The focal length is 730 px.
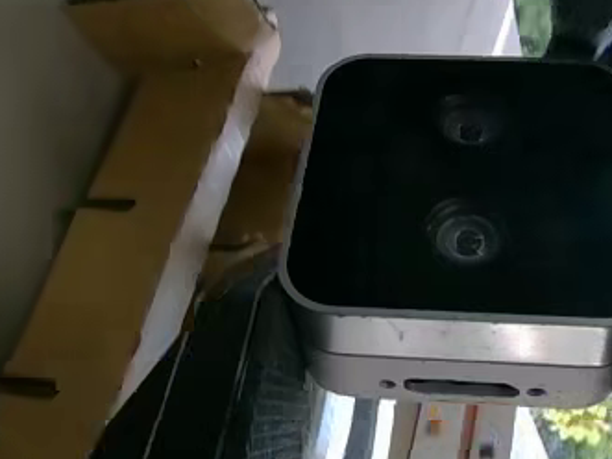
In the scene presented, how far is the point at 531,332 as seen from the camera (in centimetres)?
8.0

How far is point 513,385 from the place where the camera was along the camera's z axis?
91 mm

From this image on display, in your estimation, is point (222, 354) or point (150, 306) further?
point (150, 306)

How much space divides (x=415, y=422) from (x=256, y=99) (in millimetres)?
282

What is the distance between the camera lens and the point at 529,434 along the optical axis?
1.502 ft

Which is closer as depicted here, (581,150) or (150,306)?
(581,150)

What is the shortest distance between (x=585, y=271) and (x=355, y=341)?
0.091 feet

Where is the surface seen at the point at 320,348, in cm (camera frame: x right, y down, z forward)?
(0.2, 1.4, 8.9)

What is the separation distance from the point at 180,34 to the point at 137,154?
34 mm

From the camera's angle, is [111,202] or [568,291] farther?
[111,202]

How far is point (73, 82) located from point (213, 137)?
4.0 cm

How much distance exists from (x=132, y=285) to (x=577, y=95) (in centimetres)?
11.8

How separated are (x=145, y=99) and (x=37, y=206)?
0.140ft

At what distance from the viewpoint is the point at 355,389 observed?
0.313 ft

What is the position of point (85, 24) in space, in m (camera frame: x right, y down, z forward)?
(-0.057, -0.054, 0.198)

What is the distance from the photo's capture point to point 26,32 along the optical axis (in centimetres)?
18.5

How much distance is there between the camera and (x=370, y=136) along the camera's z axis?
97 mm

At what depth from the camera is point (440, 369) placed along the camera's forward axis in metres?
0.089

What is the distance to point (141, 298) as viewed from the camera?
17.6 cm

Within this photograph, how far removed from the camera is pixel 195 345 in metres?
0.074

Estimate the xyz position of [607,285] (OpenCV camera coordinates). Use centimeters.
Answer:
(3.4, 0.6, 7.9)
